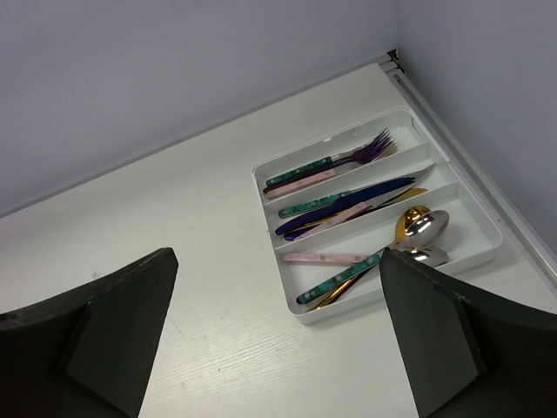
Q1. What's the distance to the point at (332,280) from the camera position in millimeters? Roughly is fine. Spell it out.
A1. four hundred thirty-six millimetres

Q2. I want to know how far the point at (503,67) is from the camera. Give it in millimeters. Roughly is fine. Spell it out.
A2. three hundred ninety-two millimetres

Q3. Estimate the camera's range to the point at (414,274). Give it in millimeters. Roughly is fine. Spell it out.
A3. one hundred nine millimetres

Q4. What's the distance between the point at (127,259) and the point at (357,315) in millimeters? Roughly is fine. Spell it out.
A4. three hundred ninety-eight millimetres

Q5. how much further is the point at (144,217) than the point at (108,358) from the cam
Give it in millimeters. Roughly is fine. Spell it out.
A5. five hundred forty-one millimetres

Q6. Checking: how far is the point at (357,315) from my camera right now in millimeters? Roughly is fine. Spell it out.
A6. four hundred eighteen millimetres

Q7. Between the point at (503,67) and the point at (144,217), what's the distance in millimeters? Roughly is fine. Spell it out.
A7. five hundred eighty-nine millimetres

